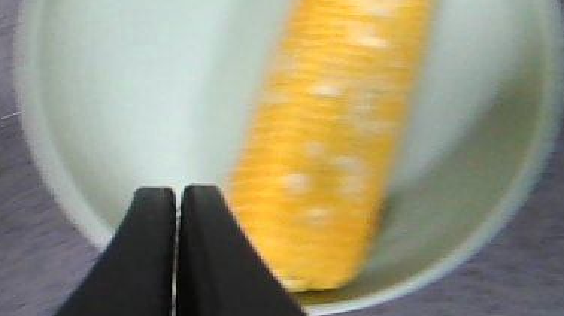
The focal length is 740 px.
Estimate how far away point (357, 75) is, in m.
0.227
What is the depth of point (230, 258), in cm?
9.2
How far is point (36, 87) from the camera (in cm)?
25.7
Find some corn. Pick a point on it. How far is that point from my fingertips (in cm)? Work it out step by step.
Where the fingertips would meet: pixel (178, 240), depth ≈ 12.0 cm
Corn: pixel (308, 181), depth ≈ 22.2 cm
Ahead = object depth − fingertip depth = 22.2 − 12.0 = 10.2 cm
Right of the fingertips ≈ 3.9 cm
Down from the fingertips ≈ 0.8 cm
Total distance = √(ahead² + right² + down²) = √(10.2² + 3.9² + 0.8²) = 10.9 cm
